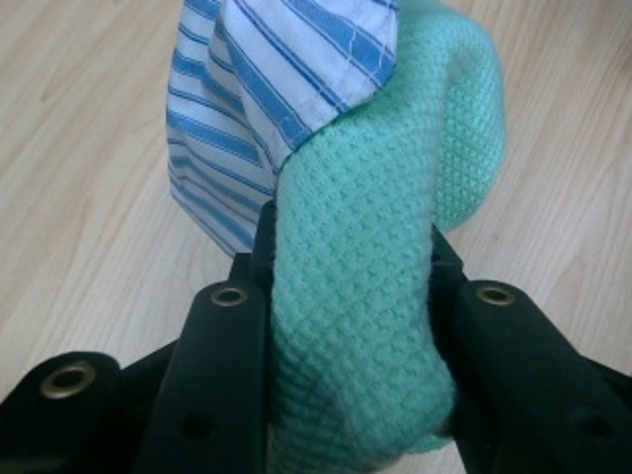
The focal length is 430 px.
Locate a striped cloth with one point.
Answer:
(265, 89)

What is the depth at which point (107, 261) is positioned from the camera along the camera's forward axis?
0.22 meters

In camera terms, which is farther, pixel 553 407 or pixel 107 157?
pixel 107 157

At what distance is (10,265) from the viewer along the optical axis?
22.0 cm

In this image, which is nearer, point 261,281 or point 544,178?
point 261,281

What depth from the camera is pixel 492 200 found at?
213 millimetres

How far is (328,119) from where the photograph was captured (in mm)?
80

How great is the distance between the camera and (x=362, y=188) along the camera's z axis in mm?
77

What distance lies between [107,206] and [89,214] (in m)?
0.01

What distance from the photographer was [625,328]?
0.19 meters

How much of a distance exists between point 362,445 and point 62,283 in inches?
7.93

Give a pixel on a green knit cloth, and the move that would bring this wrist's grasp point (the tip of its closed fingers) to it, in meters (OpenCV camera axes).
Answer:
[364, 297], offset (0.005, 0.015, -0.035)

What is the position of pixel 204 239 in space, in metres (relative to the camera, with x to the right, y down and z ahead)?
(-0.057, 0.001, 0.217)

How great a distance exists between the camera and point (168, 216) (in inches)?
8.74

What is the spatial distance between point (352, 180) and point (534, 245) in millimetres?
161

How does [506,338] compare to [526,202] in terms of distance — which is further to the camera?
[526,202]

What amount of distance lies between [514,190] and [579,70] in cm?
8.0

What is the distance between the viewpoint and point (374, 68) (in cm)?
7.8

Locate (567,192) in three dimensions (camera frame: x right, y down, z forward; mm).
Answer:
(124, -22, 212)
